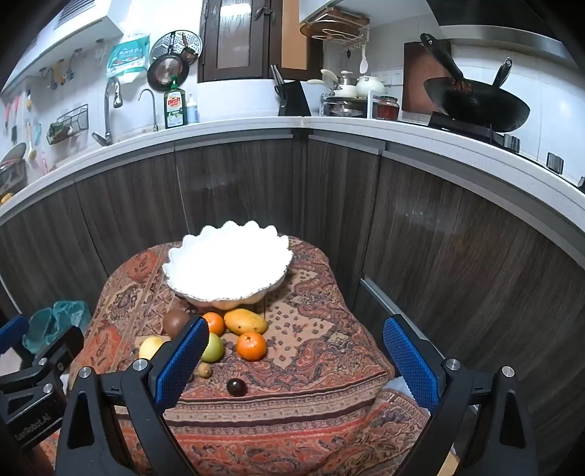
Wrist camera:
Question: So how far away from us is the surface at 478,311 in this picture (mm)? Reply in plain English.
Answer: Approximately 273 millimetres.

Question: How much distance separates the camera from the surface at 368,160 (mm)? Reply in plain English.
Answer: I'd estimate 457 millimetres.

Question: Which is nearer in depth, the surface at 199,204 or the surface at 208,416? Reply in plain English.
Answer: Closer: the surface at 208,416

